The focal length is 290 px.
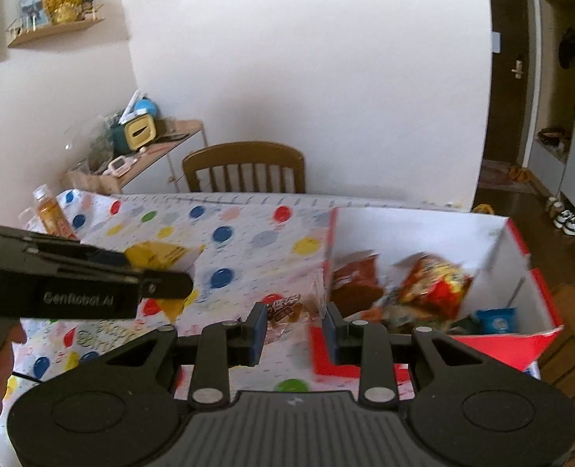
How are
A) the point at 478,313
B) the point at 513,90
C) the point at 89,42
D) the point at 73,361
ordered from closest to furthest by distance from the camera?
the point at 478,313
the point at 73,361
the point at 89,42
the point at 513,90

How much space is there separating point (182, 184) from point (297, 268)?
0.876 metres

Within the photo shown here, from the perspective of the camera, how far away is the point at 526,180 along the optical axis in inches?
81.07

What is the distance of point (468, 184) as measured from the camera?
114.1 cm

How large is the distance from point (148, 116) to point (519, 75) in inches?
117.89

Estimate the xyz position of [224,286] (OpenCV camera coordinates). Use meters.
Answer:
(-0.101, 0.085, 0.459)

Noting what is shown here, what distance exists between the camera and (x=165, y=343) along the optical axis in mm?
78

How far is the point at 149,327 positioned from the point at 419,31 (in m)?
1.226

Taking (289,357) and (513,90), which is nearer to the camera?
(289,357)

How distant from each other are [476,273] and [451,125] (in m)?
0.879

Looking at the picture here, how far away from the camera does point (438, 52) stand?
33.69 inches

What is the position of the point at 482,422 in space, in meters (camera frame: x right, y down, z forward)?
(0.038, 0.037, 0.039)

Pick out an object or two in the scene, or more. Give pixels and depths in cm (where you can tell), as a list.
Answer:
- wooden chair (244, 166): 101.1 cm
- orange drink bottle (51, 211): 53.6 cm
- red-and-white cardboard box (414, 229): 40.2 cm
- small brown snack packet (287, 311)

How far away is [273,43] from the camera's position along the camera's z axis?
99.9cm

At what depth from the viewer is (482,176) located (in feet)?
7.127

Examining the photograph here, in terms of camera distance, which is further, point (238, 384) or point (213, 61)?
point (213, 61)

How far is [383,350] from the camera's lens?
0.075 m

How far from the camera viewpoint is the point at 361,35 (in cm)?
90.4
